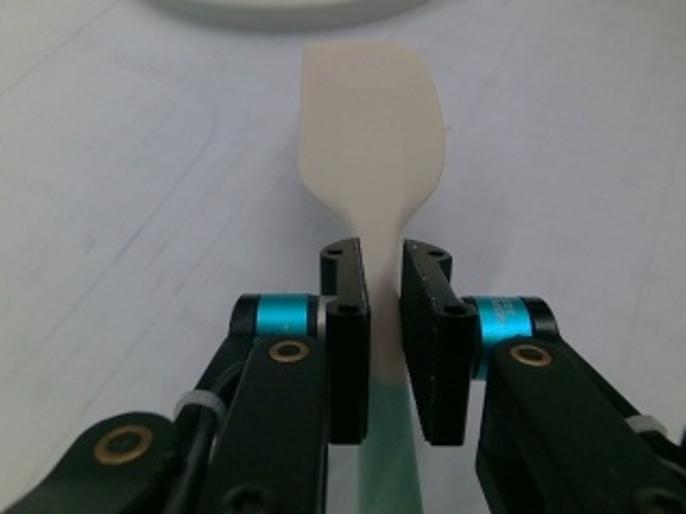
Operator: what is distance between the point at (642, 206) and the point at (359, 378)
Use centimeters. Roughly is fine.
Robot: roughly 13 centimetres
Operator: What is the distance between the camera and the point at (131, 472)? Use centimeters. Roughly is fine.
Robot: roughly 5 centimetres
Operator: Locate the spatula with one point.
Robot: (369, 129)
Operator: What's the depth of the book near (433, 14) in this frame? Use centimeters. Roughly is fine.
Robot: I don't see a book.
